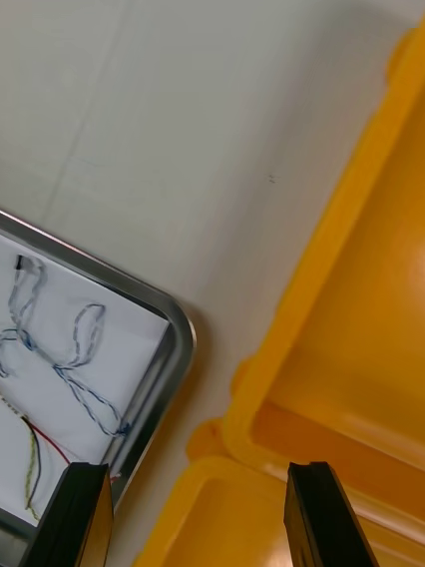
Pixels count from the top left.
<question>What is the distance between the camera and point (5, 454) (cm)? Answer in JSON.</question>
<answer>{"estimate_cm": 31.2}</answer>
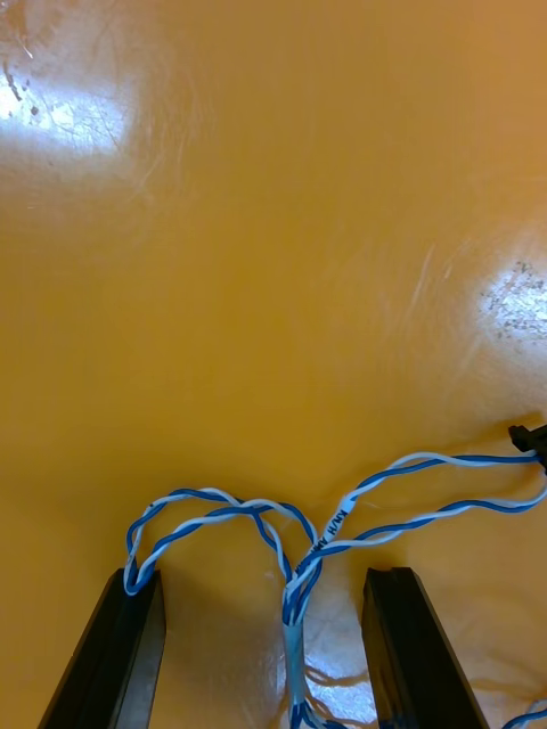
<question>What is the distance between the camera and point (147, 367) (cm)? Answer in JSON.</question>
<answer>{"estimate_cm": 9.3}</answer>
